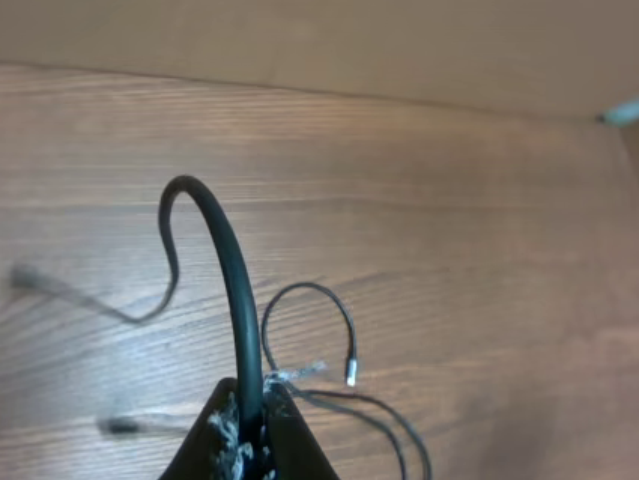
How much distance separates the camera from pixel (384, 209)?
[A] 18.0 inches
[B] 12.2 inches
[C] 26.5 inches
[C]
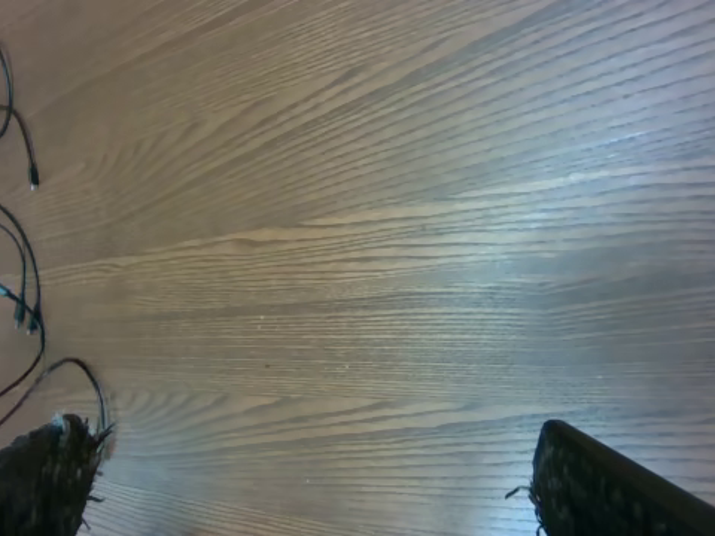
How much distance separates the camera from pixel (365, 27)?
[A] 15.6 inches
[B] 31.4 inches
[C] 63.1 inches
[A]
